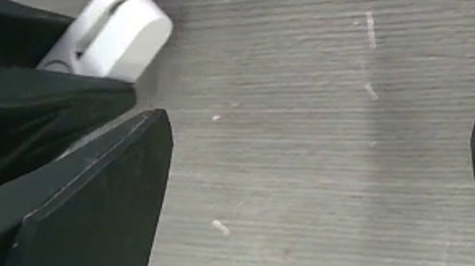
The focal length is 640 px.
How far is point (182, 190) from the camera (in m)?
0.304
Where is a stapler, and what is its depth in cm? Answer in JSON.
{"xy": [120, 28], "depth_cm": 27.5}
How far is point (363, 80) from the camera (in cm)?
27.7
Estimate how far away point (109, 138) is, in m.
0.124
